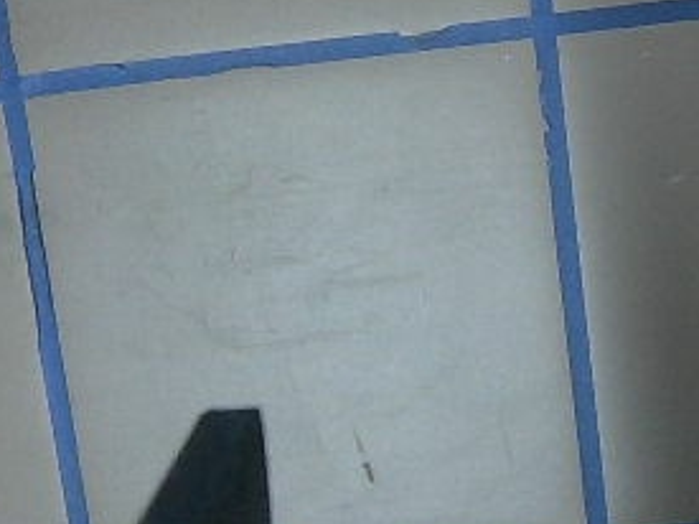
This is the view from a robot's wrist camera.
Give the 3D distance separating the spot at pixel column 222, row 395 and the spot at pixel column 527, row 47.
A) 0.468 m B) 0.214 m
B)
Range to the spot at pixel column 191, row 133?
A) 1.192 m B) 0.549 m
B)
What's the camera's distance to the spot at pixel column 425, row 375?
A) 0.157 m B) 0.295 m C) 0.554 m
C)
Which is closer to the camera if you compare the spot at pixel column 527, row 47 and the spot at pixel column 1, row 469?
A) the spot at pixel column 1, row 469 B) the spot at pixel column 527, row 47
B)
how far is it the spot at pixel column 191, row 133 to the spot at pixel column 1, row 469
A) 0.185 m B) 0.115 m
A)
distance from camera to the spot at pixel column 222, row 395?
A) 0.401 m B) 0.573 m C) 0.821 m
B)
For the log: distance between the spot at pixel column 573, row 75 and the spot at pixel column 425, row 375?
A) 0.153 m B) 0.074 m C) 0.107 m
A)
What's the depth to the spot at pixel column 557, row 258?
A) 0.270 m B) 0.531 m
B)
